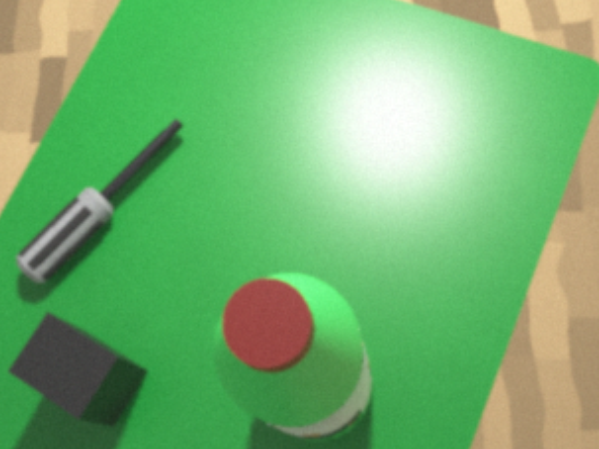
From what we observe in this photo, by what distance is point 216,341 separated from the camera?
32.4 cm

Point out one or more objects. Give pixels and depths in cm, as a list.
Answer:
- bottle [279, 341]: 27.3 cm
- screwdriver [84, 216]: 45.6 cm
- block [78, 370]: 40.0 cm

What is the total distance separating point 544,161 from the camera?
1.503ft

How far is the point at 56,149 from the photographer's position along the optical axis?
1.627 feet

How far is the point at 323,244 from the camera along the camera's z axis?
459 mm

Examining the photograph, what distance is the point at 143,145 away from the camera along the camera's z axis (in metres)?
0.49

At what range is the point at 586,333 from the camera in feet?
1.41

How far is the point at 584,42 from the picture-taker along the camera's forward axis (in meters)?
0.48

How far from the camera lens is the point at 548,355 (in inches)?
16.85
